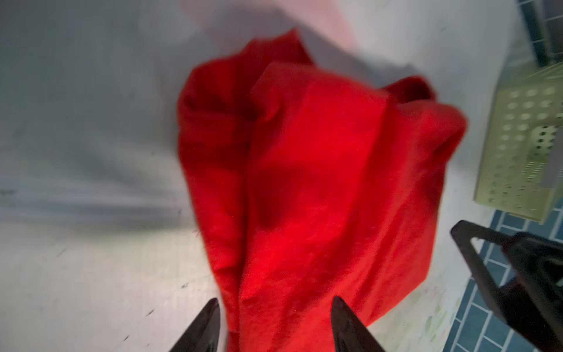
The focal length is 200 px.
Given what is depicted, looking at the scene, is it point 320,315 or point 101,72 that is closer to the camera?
point 101,72

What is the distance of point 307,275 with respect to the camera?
149 millimetres

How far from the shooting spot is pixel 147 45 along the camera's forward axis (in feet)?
0.295

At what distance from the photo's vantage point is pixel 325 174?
12.8 cm

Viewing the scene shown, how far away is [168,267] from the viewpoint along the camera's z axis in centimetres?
11.8

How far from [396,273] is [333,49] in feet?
0.756

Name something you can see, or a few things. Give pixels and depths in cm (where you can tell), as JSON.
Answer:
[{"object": "pale yellow-green perforated basket", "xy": [524, 146]}, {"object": "red cloth", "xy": [319, 182], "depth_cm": 12.7}]

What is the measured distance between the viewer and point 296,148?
0.114m

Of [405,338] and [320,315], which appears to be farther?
[405,338]

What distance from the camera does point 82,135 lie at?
8.6 cm

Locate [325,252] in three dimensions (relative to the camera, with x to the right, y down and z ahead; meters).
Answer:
(0.037, 0.050, 0.150)

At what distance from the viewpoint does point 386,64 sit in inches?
6.71

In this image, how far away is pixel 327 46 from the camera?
0.136m

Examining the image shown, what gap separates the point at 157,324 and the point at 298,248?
0.327 feet

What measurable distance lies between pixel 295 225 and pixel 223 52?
0.103 metres

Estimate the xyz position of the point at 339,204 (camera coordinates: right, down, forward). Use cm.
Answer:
(4.5, 1.4, 14.0)

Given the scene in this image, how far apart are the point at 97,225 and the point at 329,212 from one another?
5.16 inches

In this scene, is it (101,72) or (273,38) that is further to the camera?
(273,38)
